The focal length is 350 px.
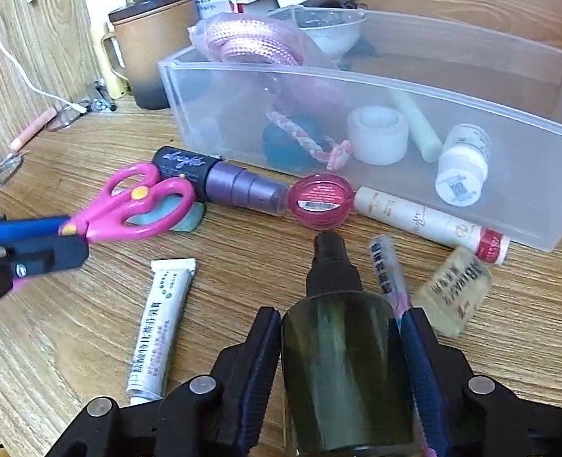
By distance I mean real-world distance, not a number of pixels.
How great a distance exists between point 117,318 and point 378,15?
28.9 centimetres

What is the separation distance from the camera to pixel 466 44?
225 millimetres

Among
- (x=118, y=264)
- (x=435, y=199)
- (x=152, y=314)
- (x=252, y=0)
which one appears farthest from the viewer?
(x=252, y=0)

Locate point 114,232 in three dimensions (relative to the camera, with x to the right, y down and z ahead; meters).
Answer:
(-0.086, 0.002, 0.167)

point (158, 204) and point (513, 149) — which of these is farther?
point (158, 204)

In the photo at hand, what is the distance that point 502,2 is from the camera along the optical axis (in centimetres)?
26.6

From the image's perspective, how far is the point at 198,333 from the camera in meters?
0.153

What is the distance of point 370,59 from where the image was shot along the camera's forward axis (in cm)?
28.6

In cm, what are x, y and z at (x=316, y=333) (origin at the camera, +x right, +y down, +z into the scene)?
(1.0, 3.1, 10.1)

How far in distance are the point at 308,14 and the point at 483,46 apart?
6.32 inches

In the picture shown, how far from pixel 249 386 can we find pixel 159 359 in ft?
0.227

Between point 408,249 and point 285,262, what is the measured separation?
0.062 m

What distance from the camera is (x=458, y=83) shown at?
0.831ft

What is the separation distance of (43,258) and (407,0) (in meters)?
0.411

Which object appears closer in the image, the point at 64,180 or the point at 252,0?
the point at 64,180

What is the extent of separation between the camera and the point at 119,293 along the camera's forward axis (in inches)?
6.93

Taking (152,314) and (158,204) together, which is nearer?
(152,314)

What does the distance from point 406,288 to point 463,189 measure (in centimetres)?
6.0

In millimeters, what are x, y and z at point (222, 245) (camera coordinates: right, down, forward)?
(-32, 9, 190)

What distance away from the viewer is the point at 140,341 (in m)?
0.138

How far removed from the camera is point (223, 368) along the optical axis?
0.288ft

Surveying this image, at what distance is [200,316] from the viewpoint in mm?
159

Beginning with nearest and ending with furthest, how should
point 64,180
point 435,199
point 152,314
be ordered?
point 152,314 → point 435,199 → point 64,180
